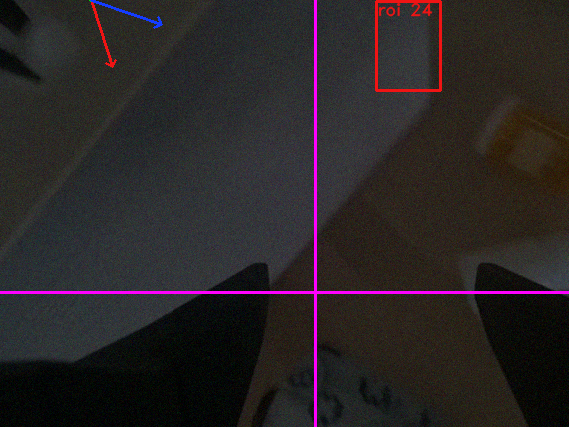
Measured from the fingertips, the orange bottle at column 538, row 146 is twenty-one centimetres away.
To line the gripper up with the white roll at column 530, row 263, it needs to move eleven centimetres to the right.
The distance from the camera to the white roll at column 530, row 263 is twenty-four centimetres.
